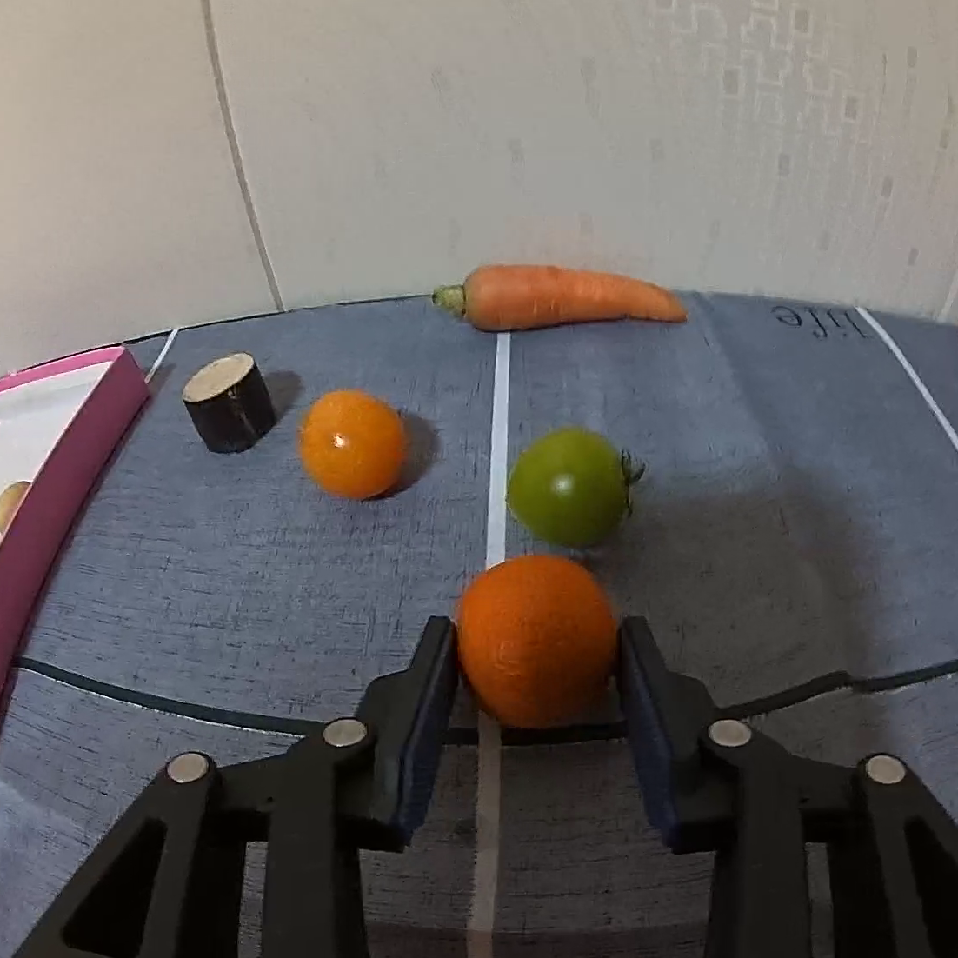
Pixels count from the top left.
If I want to set a napkin beside the carrot on the side away from the dark cut cylinder at pixel (x=225, y=397), which side of the carrot is that in the image, left or right?
right
Suppose a straight sweep across the picture passes the carrot and then the dark cut cylinder at pixel (x=225, y=397). Does it end on the left or right side?
left
If you moved straight from the lens to each object at the same pace, which trip, to the carrot or the green fruit at pixel (x=568, y=488), would be quicker?
the green fruit
Suppose you skip the green fruit at pixel (x=568, y=488) except when it is farther from the camera than the carrot. Do you skip the green fruit at pixel (x=568, y=488)?
yes
Trimming the image from the top edge downward, which of the carrot or the green fruit at pixel (x=568, y=488) stays visible longer?
the green fruit
